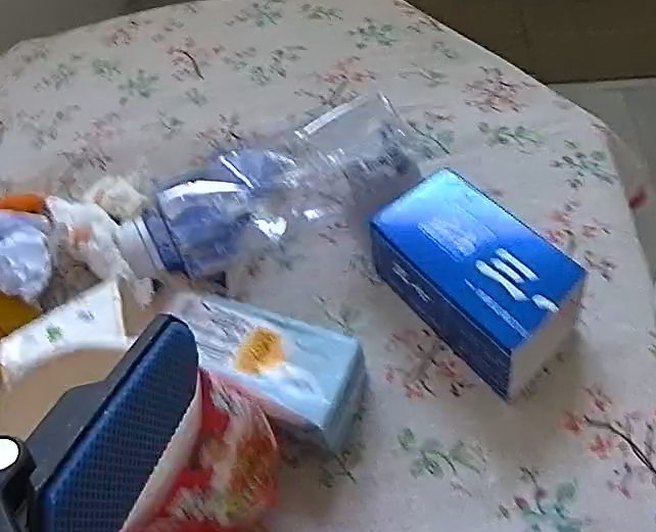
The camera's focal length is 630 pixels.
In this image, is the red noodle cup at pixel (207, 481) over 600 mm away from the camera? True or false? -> False
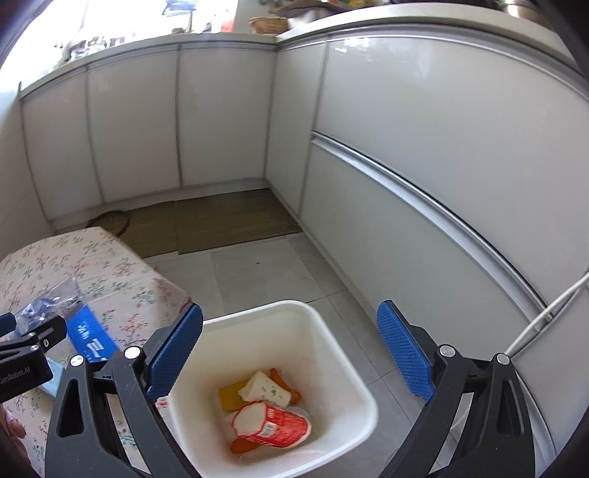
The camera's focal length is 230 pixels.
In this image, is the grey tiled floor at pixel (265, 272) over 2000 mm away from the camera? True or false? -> False
